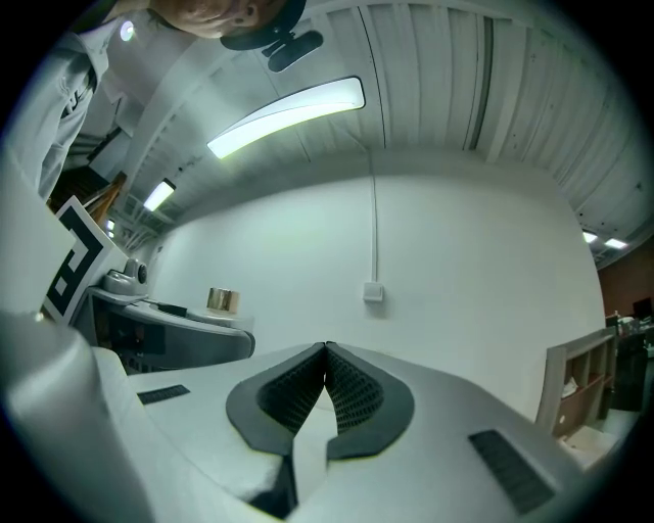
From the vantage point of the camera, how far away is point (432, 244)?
0.755m

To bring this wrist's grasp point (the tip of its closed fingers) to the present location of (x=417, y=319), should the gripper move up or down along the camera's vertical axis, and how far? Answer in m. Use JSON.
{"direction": "down", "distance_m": 0.224}

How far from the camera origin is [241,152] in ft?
4.444

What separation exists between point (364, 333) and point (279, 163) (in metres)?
1.754

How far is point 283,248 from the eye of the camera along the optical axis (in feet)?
3.423

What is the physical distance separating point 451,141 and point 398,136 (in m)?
0.518

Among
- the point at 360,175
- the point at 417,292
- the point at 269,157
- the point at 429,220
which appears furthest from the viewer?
the point at 269,157

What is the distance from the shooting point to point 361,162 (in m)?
1.212

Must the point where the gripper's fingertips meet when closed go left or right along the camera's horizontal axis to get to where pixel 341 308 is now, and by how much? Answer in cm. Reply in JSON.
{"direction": "right", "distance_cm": 7.1}

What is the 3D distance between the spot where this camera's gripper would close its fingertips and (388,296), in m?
0.691

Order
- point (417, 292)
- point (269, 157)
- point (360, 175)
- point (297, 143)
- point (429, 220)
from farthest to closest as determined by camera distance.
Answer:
1. point (269, 157)
2. point (297, 143)
3. point (360, 175)
4. point (429, 220)
5. point (417, 292)

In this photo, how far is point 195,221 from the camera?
181.1cm

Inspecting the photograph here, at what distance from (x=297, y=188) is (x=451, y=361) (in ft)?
5.108

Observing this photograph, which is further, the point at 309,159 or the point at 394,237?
the point at 309,159

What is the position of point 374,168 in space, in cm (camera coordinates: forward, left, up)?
(113.7, -37.0, 73.9)

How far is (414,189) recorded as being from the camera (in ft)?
3.084

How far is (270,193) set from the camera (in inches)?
54.98

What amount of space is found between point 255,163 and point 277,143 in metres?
0.393

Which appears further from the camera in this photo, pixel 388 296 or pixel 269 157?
pixel 269 157

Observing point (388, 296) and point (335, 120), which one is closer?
point (388, 296)

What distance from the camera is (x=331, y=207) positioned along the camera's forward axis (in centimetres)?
107.2

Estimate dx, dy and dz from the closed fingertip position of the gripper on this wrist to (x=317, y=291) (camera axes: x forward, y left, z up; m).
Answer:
(0.733, 0.057, -0.127)

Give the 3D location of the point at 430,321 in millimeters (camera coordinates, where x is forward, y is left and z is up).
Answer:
(611, -465, -286)

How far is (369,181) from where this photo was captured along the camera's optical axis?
42.73 inches

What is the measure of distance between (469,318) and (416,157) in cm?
124.4

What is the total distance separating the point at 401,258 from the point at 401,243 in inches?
3.70

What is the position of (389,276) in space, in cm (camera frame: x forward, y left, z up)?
(75.7, -30.8, -8.9)
